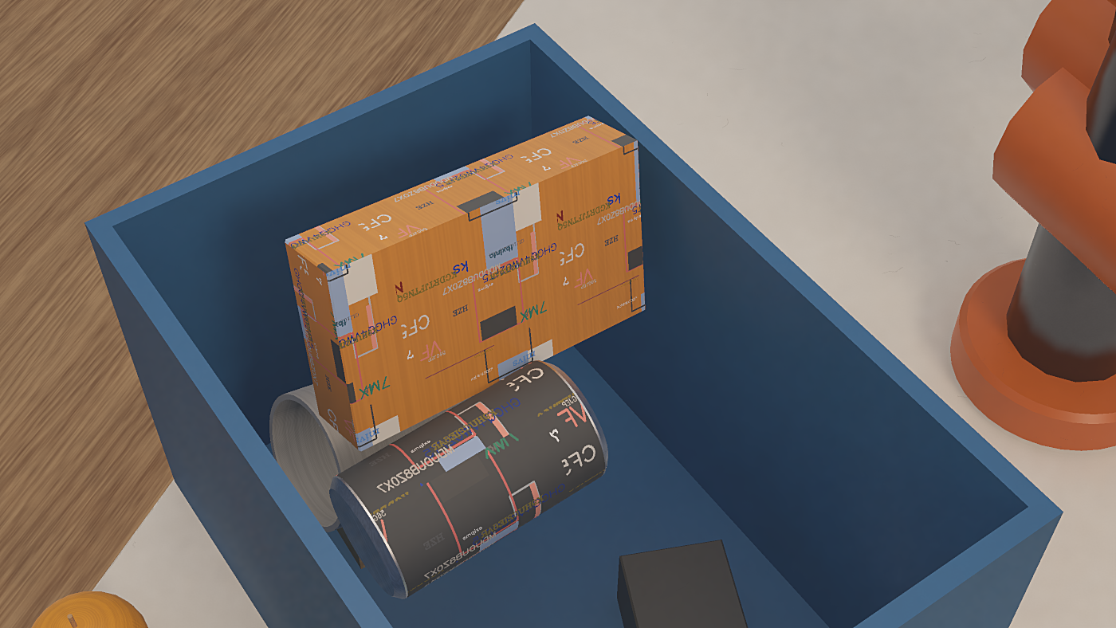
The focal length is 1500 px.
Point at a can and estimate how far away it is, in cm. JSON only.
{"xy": [469, 477], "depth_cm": 68.6}
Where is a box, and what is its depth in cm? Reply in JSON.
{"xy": [469, 278], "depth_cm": 69.1}
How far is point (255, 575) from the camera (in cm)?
76.4
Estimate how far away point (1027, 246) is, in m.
1.002
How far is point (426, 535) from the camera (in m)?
0.678
